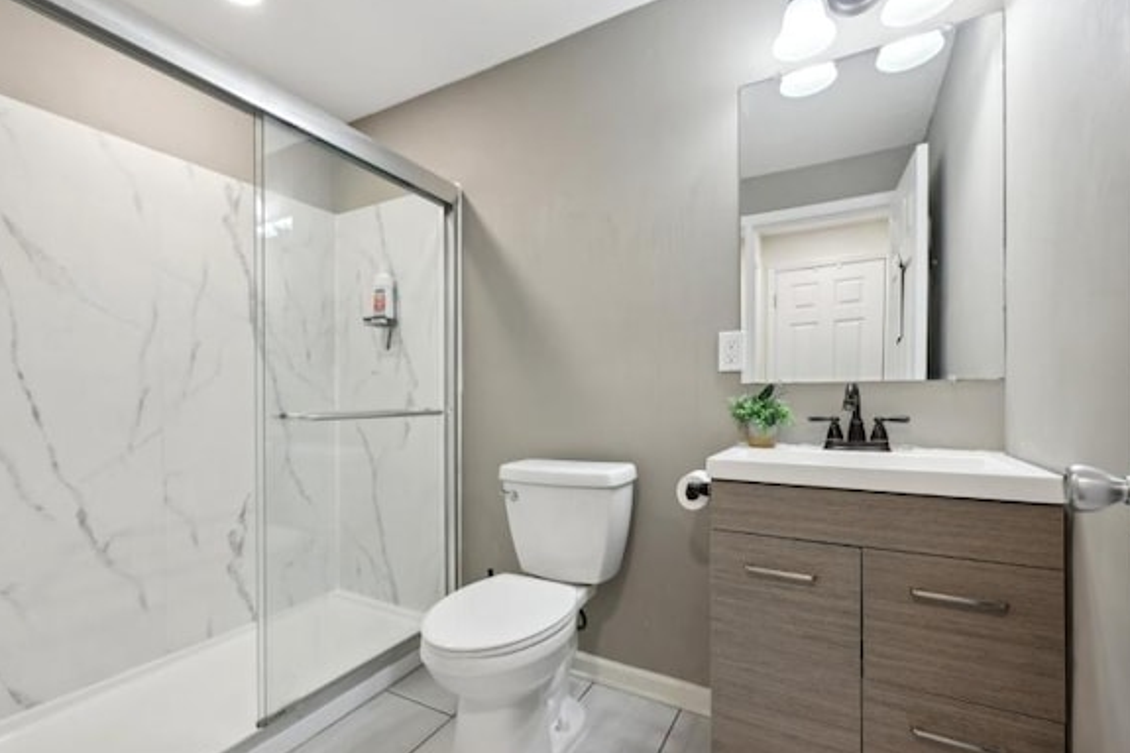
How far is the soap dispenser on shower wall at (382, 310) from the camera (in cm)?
211.3
